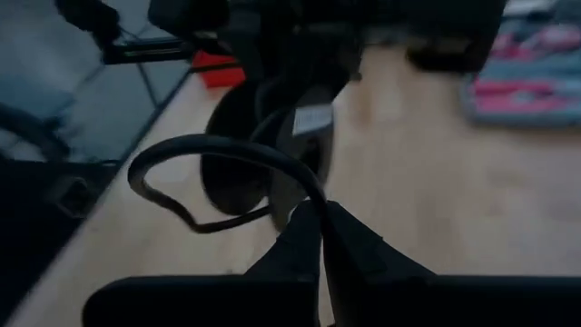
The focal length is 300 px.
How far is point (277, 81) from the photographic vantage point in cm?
15.3

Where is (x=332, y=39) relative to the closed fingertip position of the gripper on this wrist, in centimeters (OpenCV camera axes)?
(0.8, -7.8, 3.1)

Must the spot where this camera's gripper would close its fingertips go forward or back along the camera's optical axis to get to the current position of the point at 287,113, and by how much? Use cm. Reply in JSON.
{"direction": "forward", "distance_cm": 3.8}

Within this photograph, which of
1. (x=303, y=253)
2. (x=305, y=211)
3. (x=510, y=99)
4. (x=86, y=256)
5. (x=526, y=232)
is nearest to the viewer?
(x=303, y=253)

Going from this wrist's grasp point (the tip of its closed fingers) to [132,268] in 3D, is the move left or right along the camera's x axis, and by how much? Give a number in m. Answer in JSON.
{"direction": "left", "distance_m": 0.189}

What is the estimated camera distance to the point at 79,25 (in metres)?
0.654

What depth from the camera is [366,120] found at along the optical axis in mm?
442

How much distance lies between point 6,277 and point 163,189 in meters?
0.195

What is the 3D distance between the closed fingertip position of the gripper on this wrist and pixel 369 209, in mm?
242

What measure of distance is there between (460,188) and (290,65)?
0.282 metres

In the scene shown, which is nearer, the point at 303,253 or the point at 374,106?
the point at 303,253

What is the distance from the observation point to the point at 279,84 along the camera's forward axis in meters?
0.153

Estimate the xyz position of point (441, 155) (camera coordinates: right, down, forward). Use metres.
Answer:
(0.189, -0.012, 0.374)

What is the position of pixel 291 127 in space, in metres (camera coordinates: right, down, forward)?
(-0.001, -0.019, 0.149)

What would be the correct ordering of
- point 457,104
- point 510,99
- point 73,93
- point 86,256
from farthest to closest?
point 73,93 > point 457,104 > point 510,99 > point 86,256

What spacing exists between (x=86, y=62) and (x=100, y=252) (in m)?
3.013

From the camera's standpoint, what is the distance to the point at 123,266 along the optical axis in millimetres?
330

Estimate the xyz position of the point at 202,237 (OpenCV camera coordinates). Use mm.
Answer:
(-105, 85, 343)

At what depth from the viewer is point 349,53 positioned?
0.154m

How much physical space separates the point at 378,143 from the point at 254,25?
29.4 centimetres

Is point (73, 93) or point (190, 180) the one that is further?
point (73, 93)

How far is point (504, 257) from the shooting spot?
0.912 feet

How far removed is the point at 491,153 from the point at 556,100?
0.416 ft

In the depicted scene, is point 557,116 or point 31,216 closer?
point 557,116

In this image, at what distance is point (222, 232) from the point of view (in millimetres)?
344

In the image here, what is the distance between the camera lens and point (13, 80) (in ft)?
8.542

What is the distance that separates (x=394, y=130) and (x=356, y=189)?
11.9 cm
